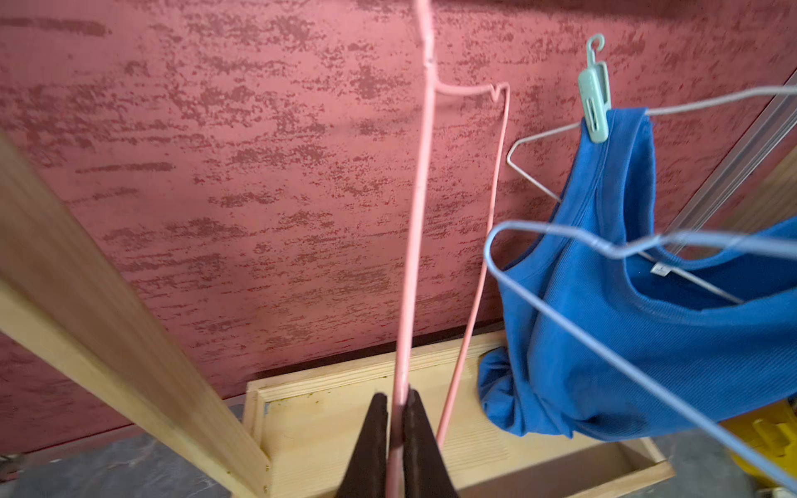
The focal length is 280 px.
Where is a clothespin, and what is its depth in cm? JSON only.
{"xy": [593, 78], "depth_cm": 22.6}
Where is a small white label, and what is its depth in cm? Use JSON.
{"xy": [660, 268], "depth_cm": 25.3}
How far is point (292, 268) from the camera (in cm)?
34.2
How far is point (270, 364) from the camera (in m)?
0.46
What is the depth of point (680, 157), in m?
0.44
